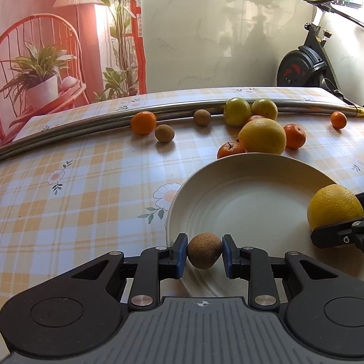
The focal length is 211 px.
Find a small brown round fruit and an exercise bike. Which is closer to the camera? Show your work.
Small brown round fruit: at (204, 250), depth: about 13.6 cm
Exercise bike: at (319, 64), depth: about 89.6 cm
Compare the depths: 13.6 < 89.6
Answer: small brown round fruit
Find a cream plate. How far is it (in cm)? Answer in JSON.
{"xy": [249, 201], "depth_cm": 21.8}
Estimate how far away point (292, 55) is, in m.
1.088
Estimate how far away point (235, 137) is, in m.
0.311
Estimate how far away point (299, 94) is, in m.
0.484
